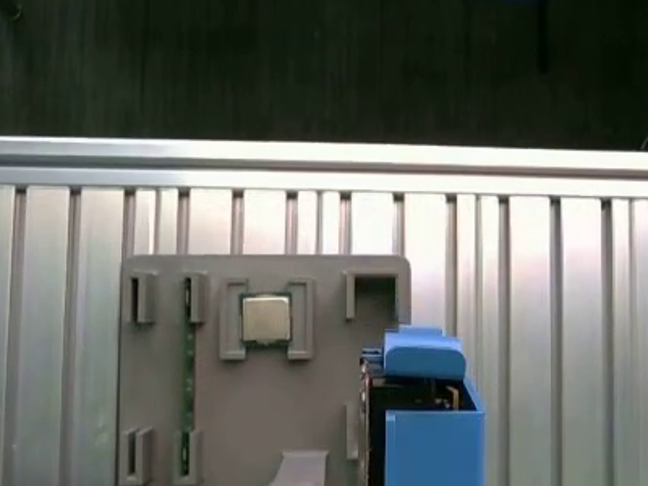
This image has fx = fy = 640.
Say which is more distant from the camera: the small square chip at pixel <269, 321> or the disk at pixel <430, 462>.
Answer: The small square chip is further.
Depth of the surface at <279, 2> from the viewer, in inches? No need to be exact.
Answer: About 53 in from the camera.
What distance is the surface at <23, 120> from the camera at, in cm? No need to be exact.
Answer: About 134 cm.
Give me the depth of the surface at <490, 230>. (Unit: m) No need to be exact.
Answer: It's roughly 0.47 m from the lens.
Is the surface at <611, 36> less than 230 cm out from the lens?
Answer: Yes
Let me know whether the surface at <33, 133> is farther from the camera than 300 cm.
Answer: No
